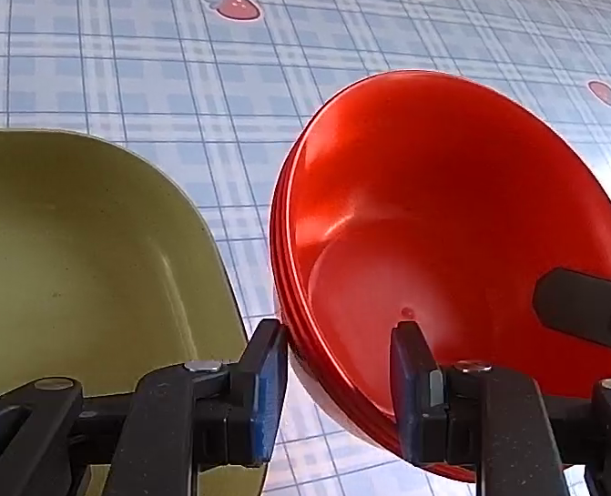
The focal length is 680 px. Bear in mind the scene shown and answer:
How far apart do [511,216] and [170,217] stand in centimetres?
10.5

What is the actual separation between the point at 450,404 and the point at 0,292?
15.4cm

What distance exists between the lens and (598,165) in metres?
0.380

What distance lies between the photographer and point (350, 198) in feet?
0.626

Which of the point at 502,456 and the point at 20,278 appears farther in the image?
the point at 20,278

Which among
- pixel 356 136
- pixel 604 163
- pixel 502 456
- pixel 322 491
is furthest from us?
pixel 604 163

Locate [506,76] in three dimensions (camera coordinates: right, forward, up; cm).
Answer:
(12.2, 39.3, 10.3)

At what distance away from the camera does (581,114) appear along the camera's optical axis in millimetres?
402

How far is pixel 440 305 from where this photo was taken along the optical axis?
0.200 metres

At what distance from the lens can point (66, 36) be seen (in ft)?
0.943

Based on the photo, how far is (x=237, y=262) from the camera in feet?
0.853

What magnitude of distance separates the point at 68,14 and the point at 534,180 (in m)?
0.225

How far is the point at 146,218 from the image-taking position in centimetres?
21.3

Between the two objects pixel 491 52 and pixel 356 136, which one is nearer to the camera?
pixel 356 136

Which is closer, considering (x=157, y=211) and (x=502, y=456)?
(x=502, y=456)

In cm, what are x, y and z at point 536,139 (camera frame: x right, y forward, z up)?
(6.9, 19.4, 3.1)

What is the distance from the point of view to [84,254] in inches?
8.41

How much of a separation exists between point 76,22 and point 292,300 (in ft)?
0.710

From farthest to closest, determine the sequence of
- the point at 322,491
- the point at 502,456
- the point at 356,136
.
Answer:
the point at 322,491
the point at 356,136
the point at 502,456

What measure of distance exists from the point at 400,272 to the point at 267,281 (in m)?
0.076

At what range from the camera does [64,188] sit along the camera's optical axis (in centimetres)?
20.9

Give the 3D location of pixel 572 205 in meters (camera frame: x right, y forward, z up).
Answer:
(0.081, 0.196, 0.012)

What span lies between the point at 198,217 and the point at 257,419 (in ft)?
0.380
